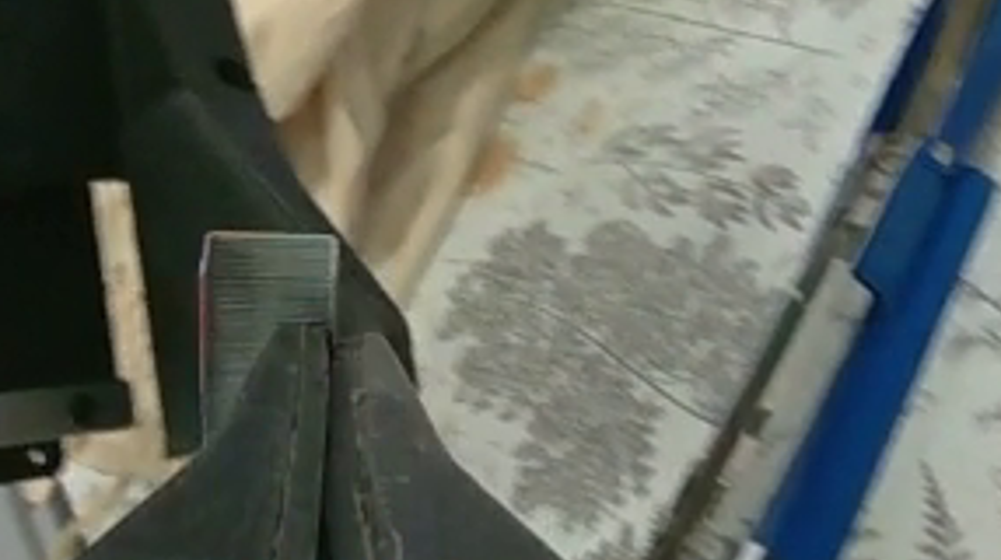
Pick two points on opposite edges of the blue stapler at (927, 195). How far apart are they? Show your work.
Actual size ≈ 3.7 cm
Endpoints: (854, 159), (983, 223)
Size in the image = √((983 - 854)² + (223 - 159)²) = 144 px
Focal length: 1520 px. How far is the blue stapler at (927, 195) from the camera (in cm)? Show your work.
Distance = focal length × actual size / size in the image = 1520 × 3.7 / 144 = 39.1 cm
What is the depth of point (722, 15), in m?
0.540
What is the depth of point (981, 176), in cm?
40.6
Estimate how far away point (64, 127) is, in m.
0.257
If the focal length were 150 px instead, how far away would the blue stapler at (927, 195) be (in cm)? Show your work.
Distance = focal length × actual size / size in the image = 150 × 3.7 / 144 = 3.9 cm
